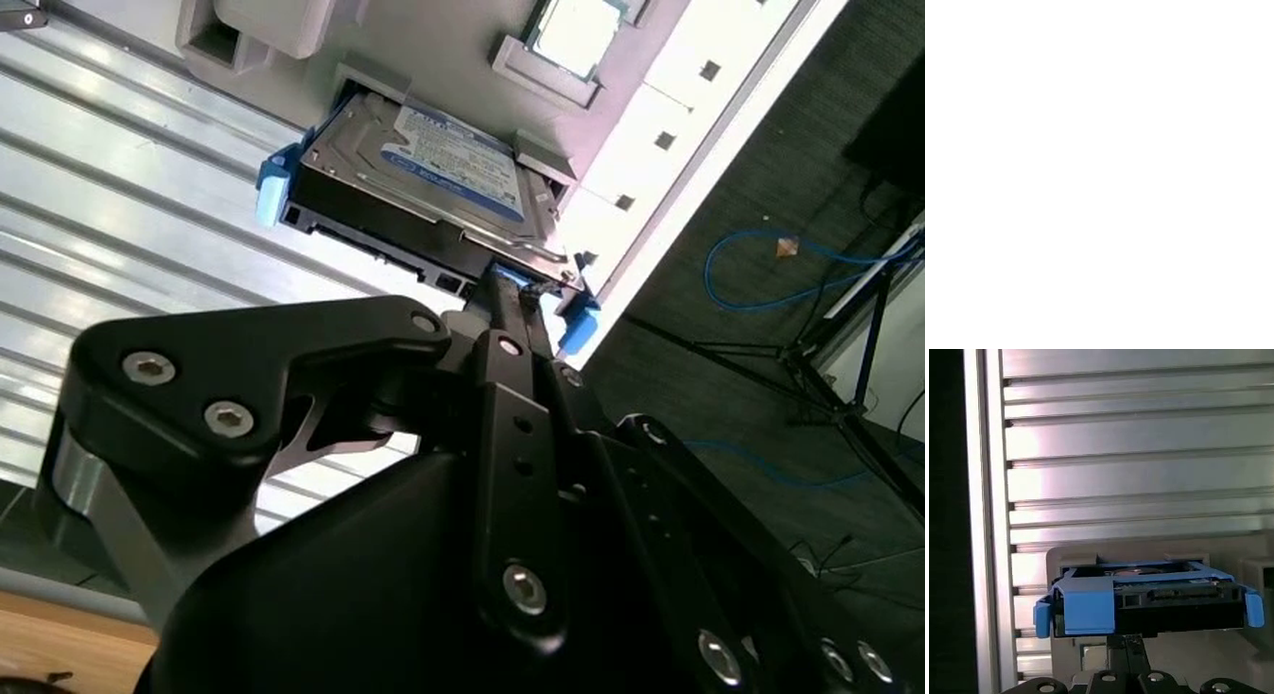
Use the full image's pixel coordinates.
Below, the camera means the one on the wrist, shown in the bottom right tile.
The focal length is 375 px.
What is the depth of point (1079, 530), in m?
0.351
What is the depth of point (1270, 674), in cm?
20.3
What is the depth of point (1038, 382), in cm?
35.7
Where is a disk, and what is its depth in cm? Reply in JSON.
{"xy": [1146, 599], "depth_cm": 19.6}
